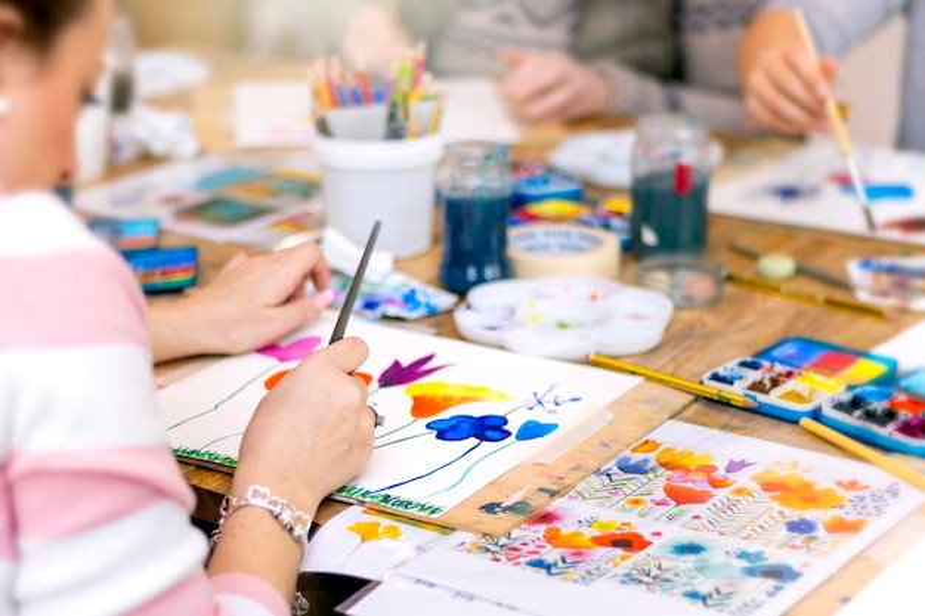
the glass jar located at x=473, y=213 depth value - 1.5 m
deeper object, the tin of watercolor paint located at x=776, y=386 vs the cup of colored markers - the cup of colored markers
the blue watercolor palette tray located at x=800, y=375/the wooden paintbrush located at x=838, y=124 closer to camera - the blue watercolor palette tray
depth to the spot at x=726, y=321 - 1.4 m
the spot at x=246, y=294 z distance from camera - 1.4 m
